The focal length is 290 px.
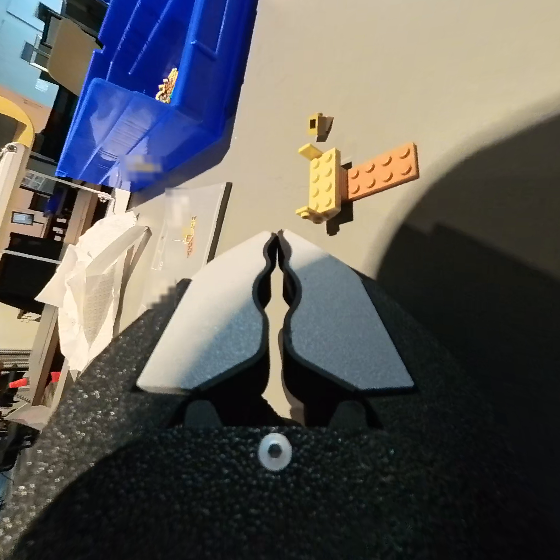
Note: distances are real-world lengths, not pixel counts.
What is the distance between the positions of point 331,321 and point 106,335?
380 mm

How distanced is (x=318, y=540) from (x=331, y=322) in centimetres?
4.6

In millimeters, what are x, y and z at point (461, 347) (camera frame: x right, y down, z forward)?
(60, 22, 97)

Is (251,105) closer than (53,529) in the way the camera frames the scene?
No

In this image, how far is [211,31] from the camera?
0.23 m

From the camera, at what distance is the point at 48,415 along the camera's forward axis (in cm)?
288.4

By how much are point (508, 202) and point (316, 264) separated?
66mm

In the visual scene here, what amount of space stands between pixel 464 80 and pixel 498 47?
1.4 centimetres

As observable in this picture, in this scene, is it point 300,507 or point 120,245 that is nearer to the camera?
point 300,507

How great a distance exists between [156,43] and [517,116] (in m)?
0.47

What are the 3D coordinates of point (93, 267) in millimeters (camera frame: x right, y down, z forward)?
(-235, -19, 361)

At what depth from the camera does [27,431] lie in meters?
3.97

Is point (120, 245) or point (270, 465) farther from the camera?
point (120, 245)

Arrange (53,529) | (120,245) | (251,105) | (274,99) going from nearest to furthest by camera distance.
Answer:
(53,529)
(274,99)
(251,105)
(120,245)

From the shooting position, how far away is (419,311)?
10.8 cm

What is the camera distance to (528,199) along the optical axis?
0.09m

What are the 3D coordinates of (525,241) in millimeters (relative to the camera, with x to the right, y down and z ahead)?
(76, -12, 88)

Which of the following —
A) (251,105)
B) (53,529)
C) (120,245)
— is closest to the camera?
(53,529)

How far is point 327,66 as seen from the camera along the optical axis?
16.9cm

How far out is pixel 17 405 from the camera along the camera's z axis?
202.54 inches

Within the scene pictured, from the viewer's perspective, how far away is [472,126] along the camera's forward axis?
0.10 m

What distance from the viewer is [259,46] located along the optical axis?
240mm

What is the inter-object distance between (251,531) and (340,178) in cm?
13.1
